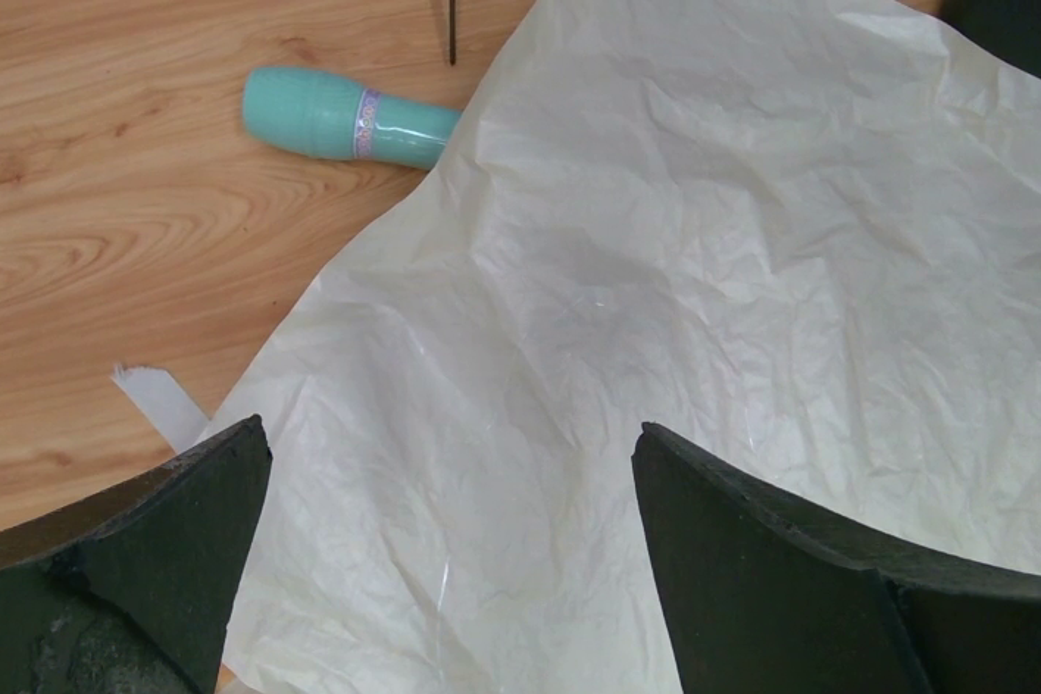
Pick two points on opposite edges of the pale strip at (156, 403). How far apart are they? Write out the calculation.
Real size ≈ 2.6 cm
Endpoints: (144, 415), (180, 384)
Apparent size = √((180 - 144)² + (415 - 384)²) = 48 px
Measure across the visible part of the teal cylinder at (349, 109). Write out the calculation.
Real size ≈ 4.0 cm
Endpoints: (337, 159), (356, 82)
Apparent size = √((356 - 337)² + (159 - 82)²) = 79 px
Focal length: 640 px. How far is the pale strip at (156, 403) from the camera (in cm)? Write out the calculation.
Distance = focal length × real size / apparent size = 640 × 2.6 / 48 = 34.7 cm
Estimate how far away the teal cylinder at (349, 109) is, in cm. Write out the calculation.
Distance = focal length × real size / apparent size = 640 × 4.0 / 79 = 32.4 cm
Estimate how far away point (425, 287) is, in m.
0.313
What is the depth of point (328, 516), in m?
0.321
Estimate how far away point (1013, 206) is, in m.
0.359
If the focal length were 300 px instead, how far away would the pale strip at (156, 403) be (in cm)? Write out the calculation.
Distance = focal length × real size / apparent size = 300 × 2.6 / 48 = 16.2 cm
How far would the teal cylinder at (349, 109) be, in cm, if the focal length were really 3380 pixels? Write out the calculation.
Distance = focal length × real size / apparent size = 3380 × 4.0 / 79 = 171.1 cm
